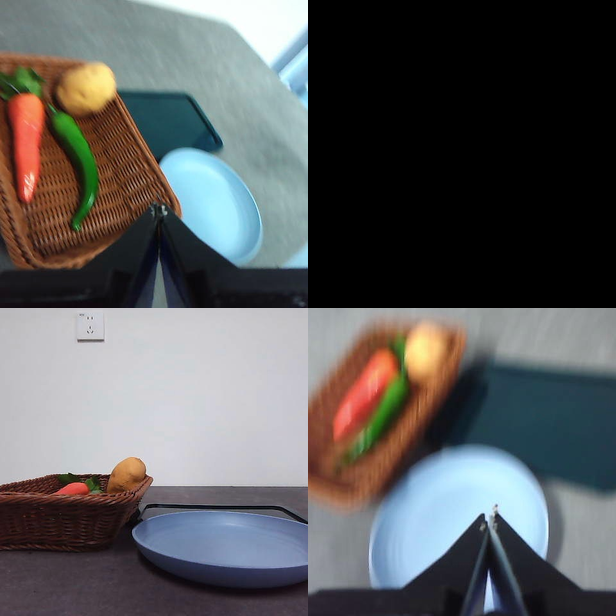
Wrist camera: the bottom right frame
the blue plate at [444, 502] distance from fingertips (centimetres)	30.0
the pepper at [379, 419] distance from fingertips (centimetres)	39.9
